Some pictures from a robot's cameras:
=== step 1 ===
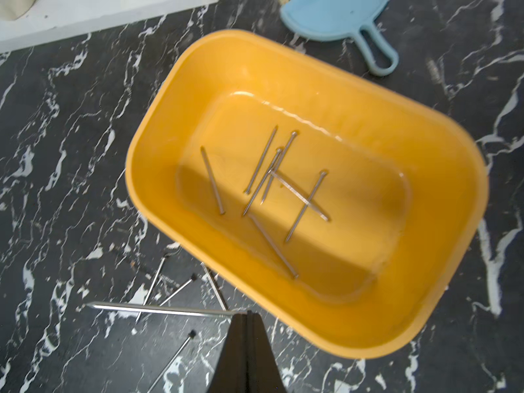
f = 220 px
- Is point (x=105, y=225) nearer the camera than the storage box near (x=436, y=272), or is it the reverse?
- The storage box near (x=436, y=272)
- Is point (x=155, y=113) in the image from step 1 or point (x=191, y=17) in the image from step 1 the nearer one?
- Point (x=155, y=113) in the image from step 1
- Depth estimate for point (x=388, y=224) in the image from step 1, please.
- 20.9 cm
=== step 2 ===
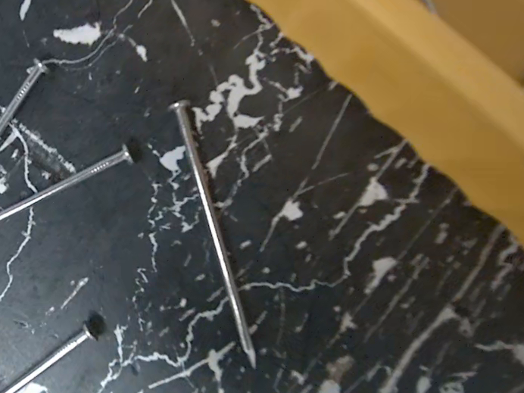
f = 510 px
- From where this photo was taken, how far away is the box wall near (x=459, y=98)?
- 10.2 cm
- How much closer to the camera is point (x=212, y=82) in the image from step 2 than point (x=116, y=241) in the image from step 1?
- 8.4 cm
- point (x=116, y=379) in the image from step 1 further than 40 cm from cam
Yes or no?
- No
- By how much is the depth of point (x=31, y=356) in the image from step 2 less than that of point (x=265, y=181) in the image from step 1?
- 8.1 cm
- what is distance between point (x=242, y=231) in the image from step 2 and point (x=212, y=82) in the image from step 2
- 4.3 cm
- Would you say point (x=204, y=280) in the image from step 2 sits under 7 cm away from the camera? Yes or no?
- No
